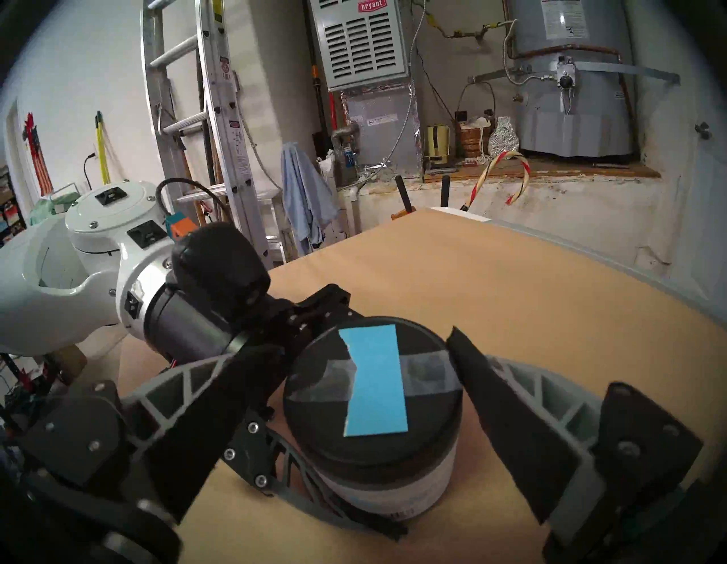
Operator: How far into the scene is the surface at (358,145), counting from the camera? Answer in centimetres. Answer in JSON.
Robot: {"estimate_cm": 142.2}
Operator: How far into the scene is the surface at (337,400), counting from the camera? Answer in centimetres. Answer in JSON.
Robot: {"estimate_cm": 9.3}
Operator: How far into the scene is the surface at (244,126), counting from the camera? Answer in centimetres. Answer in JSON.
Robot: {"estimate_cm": 130.9}
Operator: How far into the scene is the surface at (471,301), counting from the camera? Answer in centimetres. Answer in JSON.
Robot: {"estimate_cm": 25.1}
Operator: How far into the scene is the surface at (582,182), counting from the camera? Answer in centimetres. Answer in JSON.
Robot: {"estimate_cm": 105.7}
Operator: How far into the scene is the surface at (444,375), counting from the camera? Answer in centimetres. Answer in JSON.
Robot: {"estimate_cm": 9.5}
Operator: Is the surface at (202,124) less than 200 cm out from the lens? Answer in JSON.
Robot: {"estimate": true}
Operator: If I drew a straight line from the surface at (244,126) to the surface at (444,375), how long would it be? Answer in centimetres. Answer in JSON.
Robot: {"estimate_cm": 156.8}
